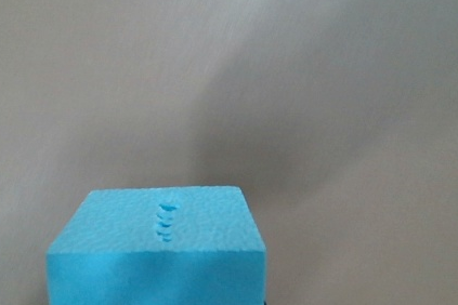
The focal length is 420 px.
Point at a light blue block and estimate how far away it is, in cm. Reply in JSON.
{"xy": [156, 269], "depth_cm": 11.3}
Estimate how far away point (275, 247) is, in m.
0.25
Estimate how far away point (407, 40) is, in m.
0.23
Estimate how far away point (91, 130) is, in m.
0.24
